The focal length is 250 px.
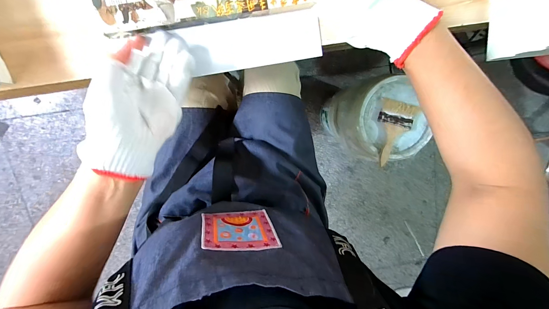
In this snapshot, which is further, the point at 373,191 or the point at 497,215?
the point at 373,191

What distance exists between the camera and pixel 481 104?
243 mm

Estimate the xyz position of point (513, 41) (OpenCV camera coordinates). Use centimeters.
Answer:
(31.4, -14.9, 32.4)

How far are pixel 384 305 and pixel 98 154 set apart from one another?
29.4cm

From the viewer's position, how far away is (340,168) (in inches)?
48.18

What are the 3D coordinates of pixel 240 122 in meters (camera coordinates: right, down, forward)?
(-0.071, -0.067, 0.519)

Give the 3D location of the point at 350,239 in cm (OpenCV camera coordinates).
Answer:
(41.0, 45.7, 132.8)

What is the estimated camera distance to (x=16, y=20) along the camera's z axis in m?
0.288

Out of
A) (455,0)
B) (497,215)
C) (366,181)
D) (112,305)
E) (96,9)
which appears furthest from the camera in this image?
(366,181)

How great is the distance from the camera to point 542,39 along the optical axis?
29.2cm

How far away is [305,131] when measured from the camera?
1.771 ft

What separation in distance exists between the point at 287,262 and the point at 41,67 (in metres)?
0.371

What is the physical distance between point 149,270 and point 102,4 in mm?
294

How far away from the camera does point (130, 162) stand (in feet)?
0.787

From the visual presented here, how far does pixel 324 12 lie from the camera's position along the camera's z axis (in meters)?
0.317

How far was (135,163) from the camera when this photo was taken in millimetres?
243

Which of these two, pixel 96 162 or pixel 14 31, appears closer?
pixel 96 162

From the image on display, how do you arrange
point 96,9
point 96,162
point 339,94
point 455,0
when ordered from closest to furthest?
point 96,162
point 96,9
point 455,0
point 339,94

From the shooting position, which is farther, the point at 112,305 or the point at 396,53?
the point at 396,53

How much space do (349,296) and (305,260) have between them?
0.050m

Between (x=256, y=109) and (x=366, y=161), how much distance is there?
88.4cm

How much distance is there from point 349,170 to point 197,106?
92.4 centimetres

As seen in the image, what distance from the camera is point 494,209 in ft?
0.829
